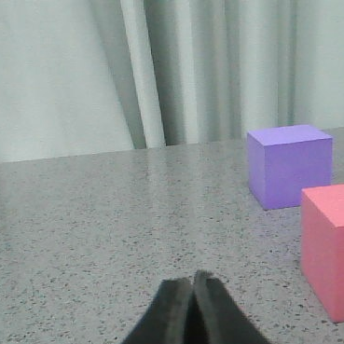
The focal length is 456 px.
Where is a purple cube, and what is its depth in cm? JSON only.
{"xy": [288, 165], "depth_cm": 39.3}
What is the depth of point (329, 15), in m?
0.622
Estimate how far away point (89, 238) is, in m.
0.382
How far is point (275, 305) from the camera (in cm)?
27.2
